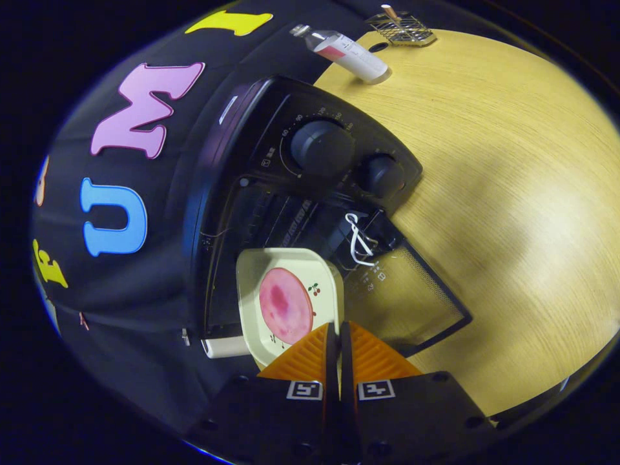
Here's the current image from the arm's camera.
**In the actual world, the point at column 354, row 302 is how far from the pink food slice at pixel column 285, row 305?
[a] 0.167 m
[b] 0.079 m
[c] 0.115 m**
c

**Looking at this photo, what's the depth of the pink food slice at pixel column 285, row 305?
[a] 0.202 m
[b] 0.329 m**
a

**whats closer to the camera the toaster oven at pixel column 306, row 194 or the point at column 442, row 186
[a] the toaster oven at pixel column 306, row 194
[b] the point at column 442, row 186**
a

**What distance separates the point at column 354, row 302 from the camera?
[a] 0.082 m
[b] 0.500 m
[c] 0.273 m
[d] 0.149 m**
c

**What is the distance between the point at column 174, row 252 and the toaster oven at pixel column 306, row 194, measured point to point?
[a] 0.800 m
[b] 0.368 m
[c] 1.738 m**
a

